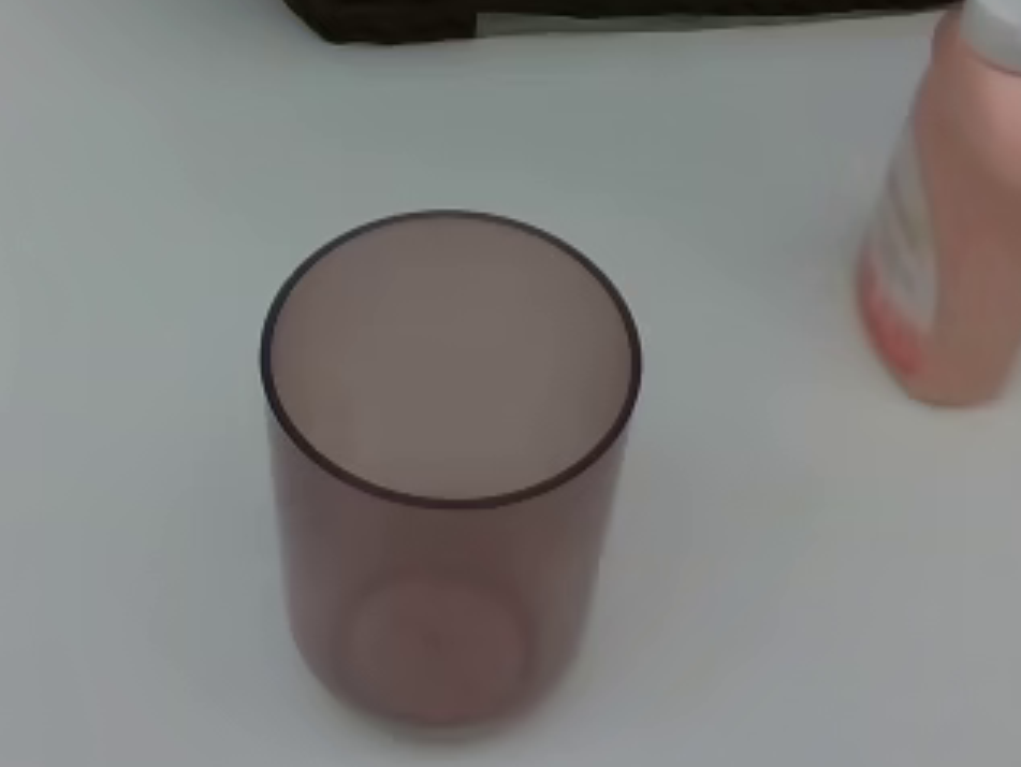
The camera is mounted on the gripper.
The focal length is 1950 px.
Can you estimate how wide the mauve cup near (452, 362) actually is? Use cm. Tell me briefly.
Edge to edge, the mauve cup near (452, 362) spans 6.1 cm.
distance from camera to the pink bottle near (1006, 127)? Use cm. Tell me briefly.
The pink bottle near (1006, 127) appears at a camera distance of 41.4 cm.
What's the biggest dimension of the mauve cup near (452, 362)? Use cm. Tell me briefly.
The span of the mauve cup near (452, 362) along its longest direction is 10.5 cm.
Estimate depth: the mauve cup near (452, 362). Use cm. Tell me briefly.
From the lens, the mauve cup near (452, 362) is about 40.0 cm away.
